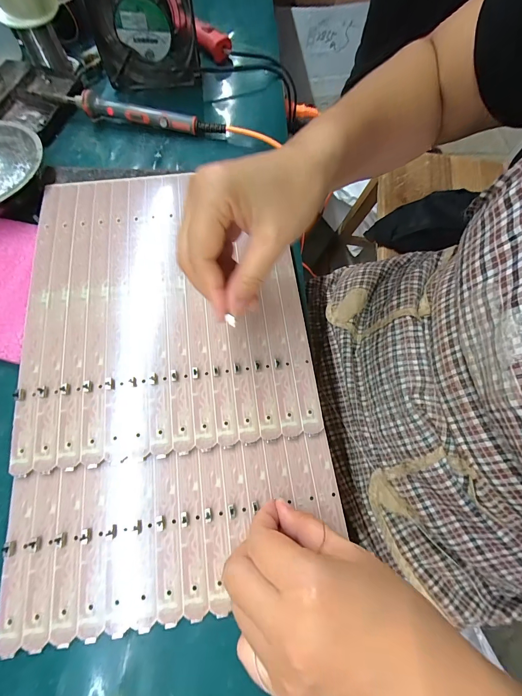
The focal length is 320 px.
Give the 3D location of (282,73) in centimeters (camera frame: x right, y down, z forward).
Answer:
(2.9, -38.3, 44.0)

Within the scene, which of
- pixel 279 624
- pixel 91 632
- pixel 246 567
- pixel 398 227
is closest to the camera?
pixel 279 624

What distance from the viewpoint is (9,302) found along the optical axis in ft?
0.957

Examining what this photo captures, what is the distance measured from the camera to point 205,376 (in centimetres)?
26.3

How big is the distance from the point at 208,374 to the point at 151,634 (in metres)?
0.178

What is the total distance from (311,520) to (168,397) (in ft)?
0.459

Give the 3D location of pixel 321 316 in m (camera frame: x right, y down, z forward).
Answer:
(0.083, -0.044, 0.433)

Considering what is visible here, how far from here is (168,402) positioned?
0.256 meters

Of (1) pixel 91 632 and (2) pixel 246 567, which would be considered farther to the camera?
(1) pixel 91 632

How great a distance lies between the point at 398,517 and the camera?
0.333 metres

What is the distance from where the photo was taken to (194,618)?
0.211 m

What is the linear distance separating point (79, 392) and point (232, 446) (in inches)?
5.17

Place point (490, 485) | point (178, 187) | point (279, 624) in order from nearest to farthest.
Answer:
point (279, 624) < point (490, 485) < point (178, 187)

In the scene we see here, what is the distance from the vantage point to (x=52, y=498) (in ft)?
0.764

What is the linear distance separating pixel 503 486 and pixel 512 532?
5.2 centimetres

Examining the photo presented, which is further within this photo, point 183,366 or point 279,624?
point 183,366

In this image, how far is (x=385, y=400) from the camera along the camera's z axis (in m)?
0.316

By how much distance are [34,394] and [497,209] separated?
1.214ft

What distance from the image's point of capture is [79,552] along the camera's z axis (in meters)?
0.222

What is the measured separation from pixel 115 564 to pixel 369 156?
362mm

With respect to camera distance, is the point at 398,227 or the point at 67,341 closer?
the point at 67,341

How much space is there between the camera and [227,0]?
521 mm

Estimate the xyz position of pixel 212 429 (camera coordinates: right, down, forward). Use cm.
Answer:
(-3.9, 6.4, 25.1)
